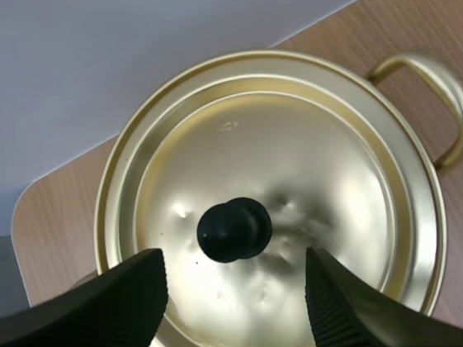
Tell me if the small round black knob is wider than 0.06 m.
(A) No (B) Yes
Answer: A
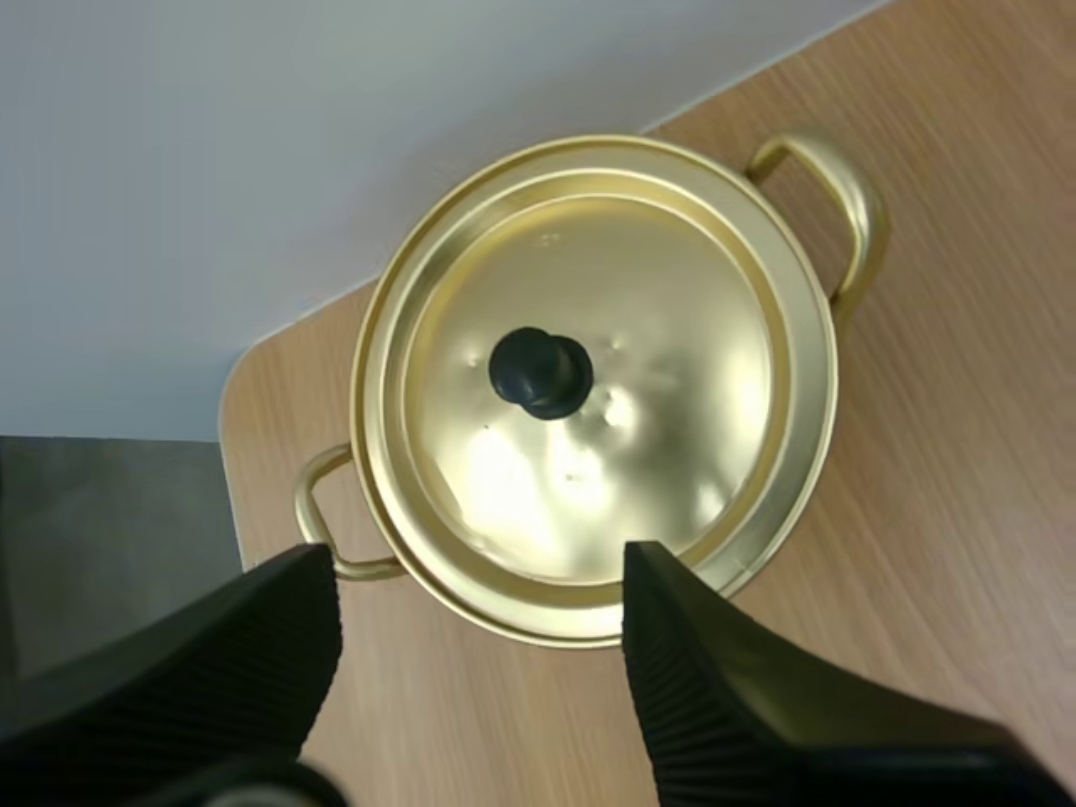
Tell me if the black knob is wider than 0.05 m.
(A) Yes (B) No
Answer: B
